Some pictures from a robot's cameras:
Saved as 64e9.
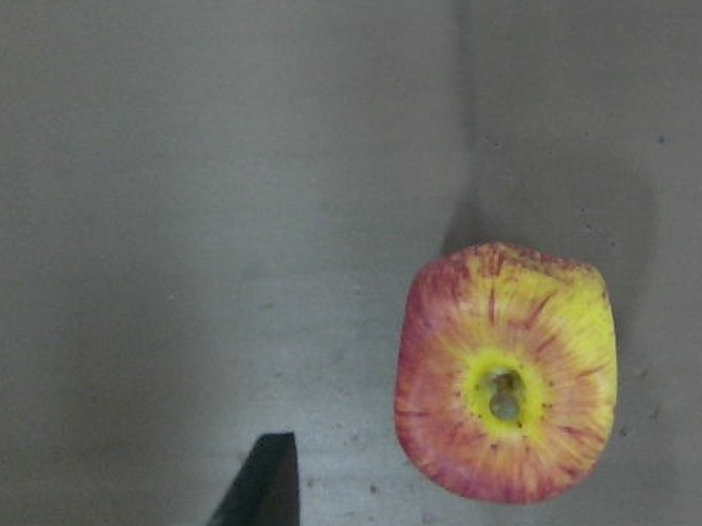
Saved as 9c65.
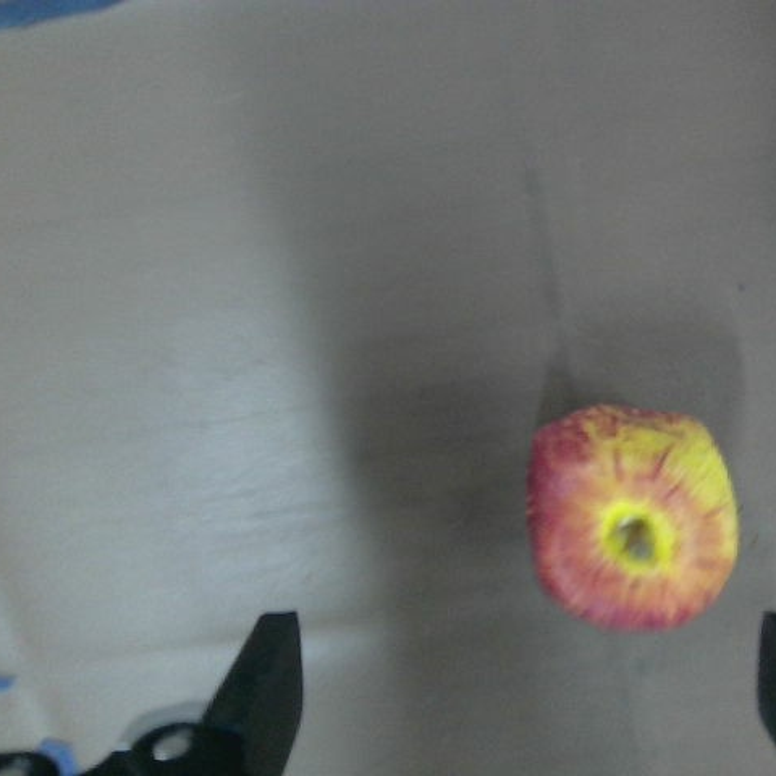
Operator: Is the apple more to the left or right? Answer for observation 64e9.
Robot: right
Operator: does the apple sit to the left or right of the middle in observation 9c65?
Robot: right
